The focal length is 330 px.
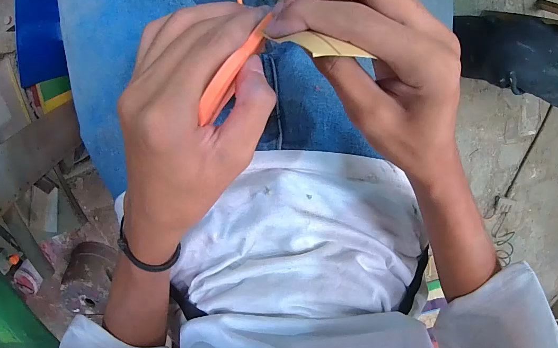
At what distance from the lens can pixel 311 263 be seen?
0.27m

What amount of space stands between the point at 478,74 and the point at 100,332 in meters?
0.59

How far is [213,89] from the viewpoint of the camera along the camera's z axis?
0.13 metres

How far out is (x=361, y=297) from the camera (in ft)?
0.89

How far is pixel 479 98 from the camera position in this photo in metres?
0.86

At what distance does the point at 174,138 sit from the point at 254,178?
0.15 metres

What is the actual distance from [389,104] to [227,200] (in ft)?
0.55

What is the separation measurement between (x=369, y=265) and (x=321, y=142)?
124 mm

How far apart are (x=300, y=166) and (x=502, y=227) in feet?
4.06

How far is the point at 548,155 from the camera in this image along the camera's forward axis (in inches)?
37.99

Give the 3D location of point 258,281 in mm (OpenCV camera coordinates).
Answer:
(-19, 96, 282)

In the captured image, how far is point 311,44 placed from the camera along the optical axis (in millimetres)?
118

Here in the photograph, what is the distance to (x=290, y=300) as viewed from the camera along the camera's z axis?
10.48 inches

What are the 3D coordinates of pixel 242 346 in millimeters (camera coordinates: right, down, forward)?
(-33, 145, 249)

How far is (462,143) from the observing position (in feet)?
3.06

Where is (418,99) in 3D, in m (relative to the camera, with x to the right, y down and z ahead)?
(0.061, -0.035, 0.134)

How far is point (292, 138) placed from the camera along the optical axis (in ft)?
0.93
